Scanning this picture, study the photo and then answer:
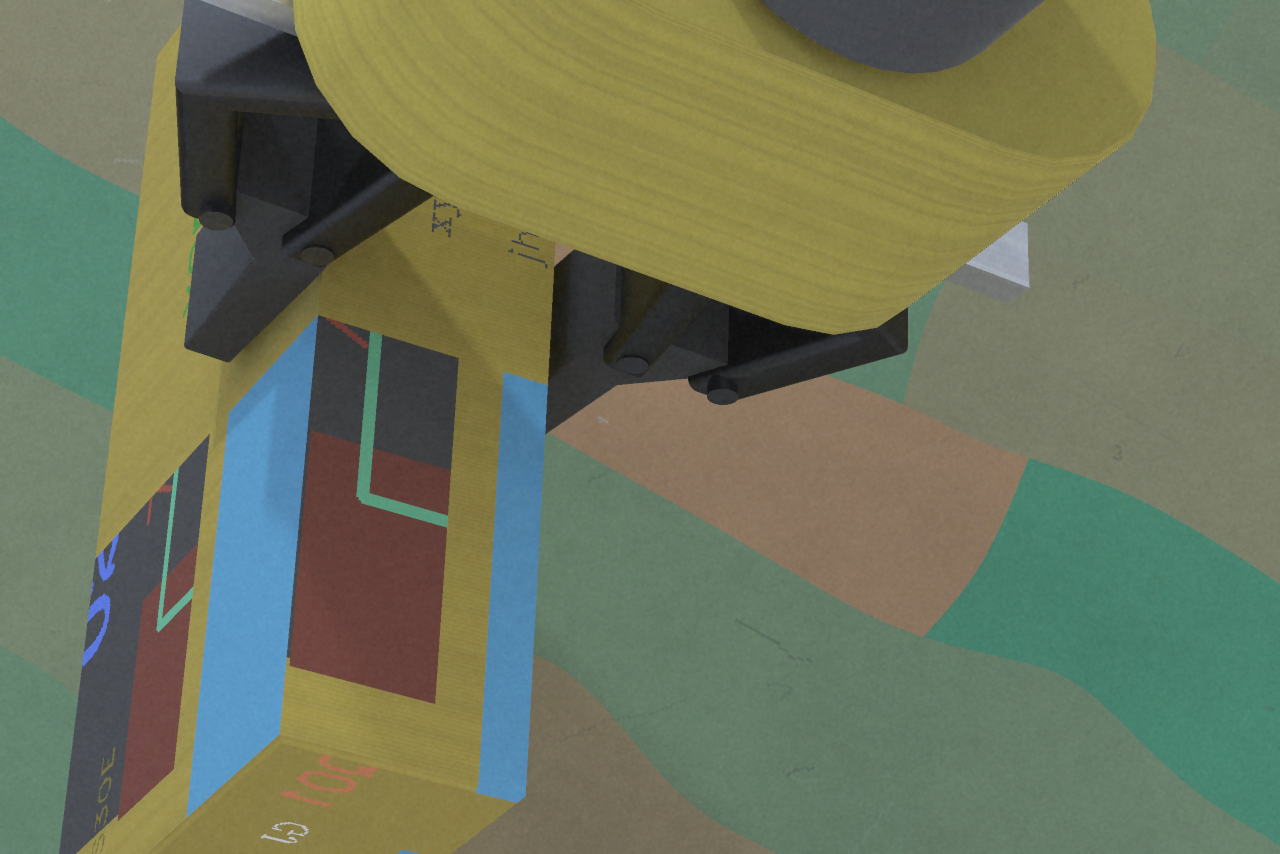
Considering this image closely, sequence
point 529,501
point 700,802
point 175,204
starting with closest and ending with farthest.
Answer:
point 529,501 < point 175,204 < point 700,802

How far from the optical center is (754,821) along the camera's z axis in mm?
643

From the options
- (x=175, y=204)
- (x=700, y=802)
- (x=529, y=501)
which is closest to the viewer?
(x=529, y=501)

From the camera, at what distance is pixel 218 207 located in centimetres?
47.6

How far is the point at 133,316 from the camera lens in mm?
573

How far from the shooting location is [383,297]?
49.8 centimetres

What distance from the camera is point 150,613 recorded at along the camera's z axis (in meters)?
0.523

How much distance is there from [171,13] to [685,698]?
0.160m

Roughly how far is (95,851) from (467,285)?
9.7cm

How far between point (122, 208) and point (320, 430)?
0.642 feet

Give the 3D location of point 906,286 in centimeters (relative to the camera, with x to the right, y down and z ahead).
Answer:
(3.4, -1.8, 46.5)

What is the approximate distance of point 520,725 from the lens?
1.570 feet

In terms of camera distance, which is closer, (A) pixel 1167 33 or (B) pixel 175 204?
(B) pixel 175 204

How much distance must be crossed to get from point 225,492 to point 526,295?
5.0 cm

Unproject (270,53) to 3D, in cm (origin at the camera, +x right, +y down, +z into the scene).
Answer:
(-4.7, -4.7, 45.8)

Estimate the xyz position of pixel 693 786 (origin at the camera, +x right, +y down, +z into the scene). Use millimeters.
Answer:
(10, 64, 644)

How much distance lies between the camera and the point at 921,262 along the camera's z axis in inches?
18.04

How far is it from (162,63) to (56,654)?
11.6cm

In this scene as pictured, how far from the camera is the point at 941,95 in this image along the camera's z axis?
43.3 cm

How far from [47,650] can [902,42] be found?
0.919ft

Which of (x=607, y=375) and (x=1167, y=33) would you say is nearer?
(x=607, y=375)

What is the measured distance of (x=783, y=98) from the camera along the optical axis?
16.79 inches

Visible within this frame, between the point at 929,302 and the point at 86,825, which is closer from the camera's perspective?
the point at 86,825
